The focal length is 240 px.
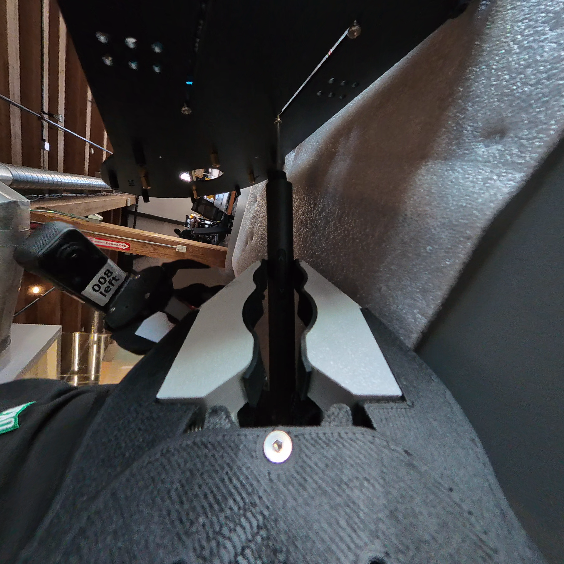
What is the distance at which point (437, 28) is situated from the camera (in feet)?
0.316

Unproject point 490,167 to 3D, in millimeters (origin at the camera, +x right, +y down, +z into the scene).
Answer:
(65, -35, 73)

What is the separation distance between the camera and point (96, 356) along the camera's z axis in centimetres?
412.7

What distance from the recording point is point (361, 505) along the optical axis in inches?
1.66

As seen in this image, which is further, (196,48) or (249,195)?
(249,195)

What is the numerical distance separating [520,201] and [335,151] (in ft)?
0.363

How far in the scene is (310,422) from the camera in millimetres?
135

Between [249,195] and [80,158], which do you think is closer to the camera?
[249,195]

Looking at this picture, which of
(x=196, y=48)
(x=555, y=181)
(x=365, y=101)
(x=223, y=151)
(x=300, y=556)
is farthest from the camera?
(x=223, y=151)

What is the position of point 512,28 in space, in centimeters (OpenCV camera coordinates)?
(7.1, -7.8, 7.3)

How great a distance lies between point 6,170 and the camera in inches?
94.02

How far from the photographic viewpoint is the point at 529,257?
2.55 inches

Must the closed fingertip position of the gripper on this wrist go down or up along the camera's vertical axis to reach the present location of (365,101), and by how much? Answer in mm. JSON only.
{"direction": "up", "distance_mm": 88}

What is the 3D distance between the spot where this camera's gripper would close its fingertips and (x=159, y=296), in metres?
0.145

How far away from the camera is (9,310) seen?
2276 millimetres

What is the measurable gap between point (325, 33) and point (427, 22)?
0.136 feet

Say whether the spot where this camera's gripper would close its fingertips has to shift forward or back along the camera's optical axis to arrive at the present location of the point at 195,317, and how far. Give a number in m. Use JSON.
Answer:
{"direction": "back", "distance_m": 0.063}

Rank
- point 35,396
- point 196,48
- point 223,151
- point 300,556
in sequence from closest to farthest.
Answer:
point 300,556 < point 196,48 < point 223,151 < point 35,396

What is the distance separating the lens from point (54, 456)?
0.709 ft

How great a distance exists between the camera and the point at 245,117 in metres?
0.137

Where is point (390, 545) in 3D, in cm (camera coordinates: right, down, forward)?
(1.8, 4.3, 3.8)

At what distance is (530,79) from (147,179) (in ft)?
0.702

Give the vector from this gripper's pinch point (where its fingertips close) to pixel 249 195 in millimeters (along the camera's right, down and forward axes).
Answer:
(-46, -112, 189)

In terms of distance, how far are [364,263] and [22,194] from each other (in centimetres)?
445.2

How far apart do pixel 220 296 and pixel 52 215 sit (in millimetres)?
3733

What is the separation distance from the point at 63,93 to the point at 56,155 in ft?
3.047

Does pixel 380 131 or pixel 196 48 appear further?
pixel 380 131
